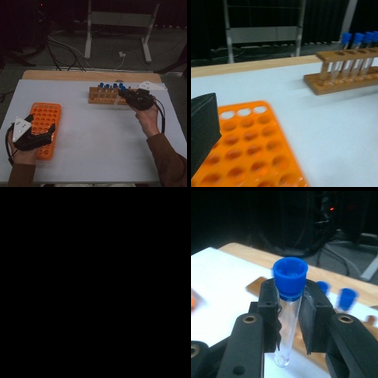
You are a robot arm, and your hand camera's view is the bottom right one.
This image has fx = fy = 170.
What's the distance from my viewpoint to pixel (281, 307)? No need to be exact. ~8 centimetres
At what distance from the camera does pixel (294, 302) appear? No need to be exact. ~8 centimetres
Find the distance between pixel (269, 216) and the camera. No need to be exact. ~152 centimetres
